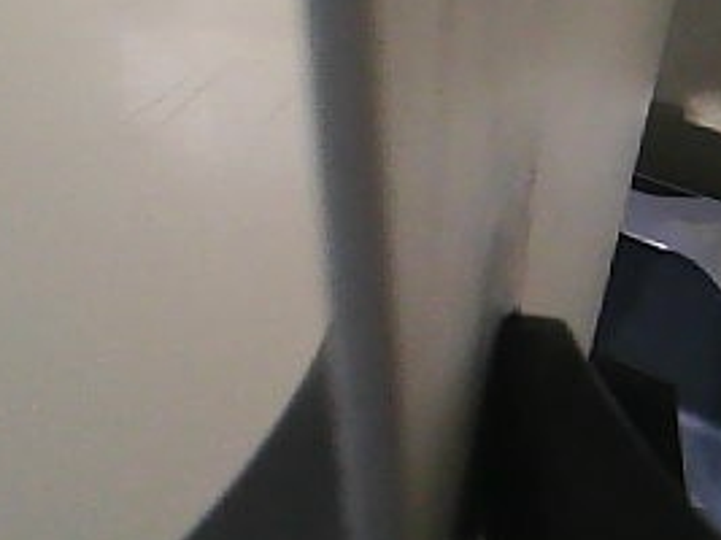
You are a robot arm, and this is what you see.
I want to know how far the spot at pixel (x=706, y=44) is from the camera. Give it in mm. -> roughly 858 mm
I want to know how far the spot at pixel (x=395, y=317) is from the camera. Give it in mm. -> roughly 84 mm
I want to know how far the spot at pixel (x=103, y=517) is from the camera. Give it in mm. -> roughly 270 mm
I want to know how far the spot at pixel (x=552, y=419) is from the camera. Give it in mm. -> roughly 97 mm
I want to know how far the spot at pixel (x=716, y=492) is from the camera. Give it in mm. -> roughly 630 mm
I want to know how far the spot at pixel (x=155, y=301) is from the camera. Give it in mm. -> roughly 323 mm
